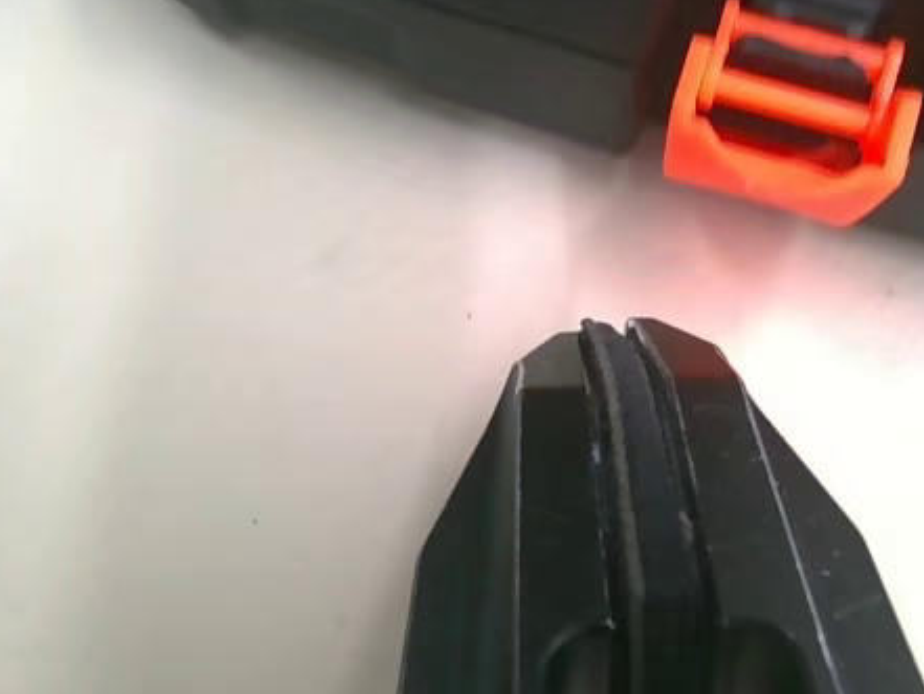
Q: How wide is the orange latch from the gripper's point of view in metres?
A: 0.026
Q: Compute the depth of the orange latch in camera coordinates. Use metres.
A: 0.092
